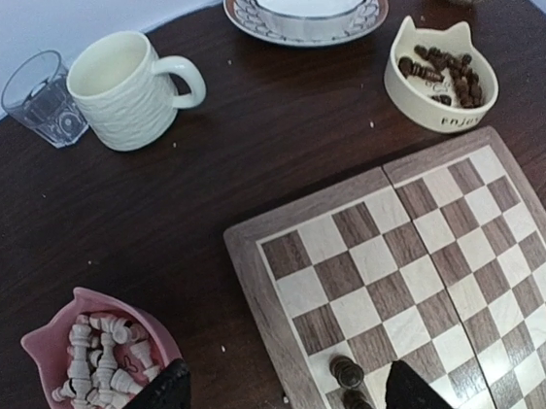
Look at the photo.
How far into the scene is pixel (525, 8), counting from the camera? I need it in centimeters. The depth is 40.8 cm.
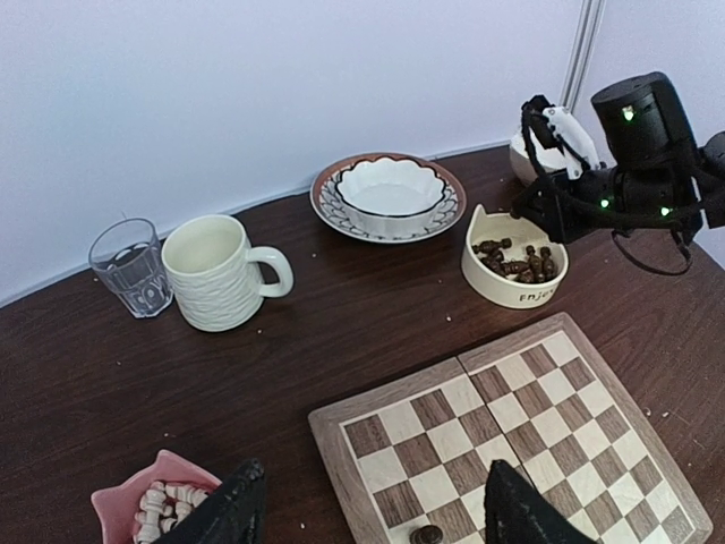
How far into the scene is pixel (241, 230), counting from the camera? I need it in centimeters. The depth is 36.3 cm.
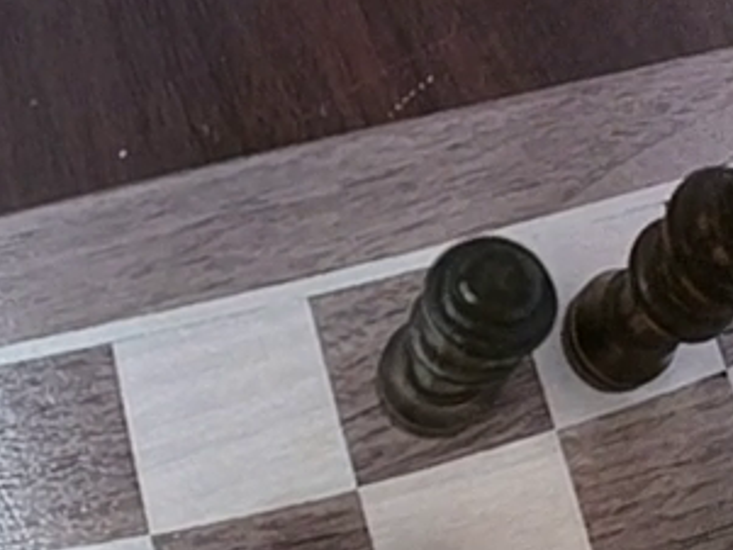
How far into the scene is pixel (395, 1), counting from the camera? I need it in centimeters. The depth is 17.1 cm.
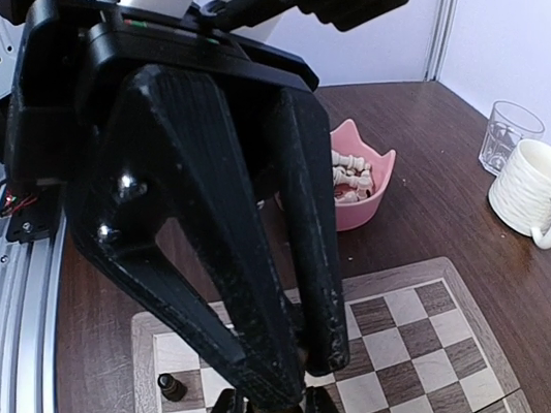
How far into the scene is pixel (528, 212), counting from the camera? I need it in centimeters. The depth is 33.7 cm.
